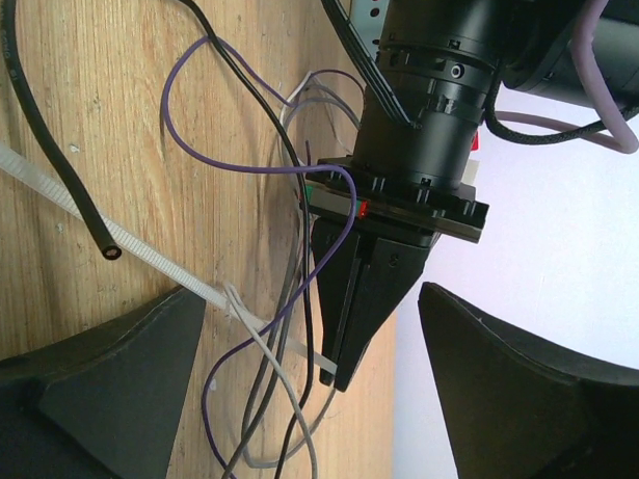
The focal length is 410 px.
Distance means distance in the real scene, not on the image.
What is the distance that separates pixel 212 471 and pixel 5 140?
0.155m

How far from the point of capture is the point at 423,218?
0.570 feet

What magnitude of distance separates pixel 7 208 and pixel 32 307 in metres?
0.025

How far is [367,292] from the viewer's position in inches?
7.34

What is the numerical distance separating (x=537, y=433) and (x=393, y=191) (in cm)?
12.4

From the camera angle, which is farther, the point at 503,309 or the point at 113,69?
the point at 503,309

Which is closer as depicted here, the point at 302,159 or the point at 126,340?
the point at 126,340

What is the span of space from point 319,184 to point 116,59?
0.095m

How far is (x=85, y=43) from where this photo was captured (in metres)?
0.111

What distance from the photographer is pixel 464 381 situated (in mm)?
106

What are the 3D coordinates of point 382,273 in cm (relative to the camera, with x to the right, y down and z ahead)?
(2.8, 1.5, 18.2)

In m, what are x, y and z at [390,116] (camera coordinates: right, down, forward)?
(0.031, -0.053, 0.178)

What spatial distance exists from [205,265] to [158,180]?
0.136 feet

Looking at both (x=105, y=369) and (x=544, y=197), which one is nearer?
(x=105, y=369)

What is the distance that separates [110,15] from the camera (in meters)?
0.118

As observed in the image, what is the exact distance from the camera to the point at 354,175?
18.9 cm

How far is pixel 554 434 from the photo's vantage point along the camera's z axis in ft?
0.218

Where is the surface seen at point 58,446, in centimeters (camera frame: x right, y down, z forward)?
(-4.3, 3.4, 6.6)

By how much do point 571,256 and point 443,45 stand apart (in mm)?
502

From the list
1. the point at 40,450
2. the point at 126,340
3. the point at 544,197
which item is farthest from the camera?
the point at 544,197

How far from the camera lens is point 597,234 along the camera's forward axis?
54.6cm

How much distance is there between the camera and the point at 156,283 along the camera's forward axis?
5.52 inches

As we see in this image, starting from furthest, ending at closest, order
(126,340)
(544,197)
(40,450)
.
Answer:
(544,197) → (126,340) → (40,450)
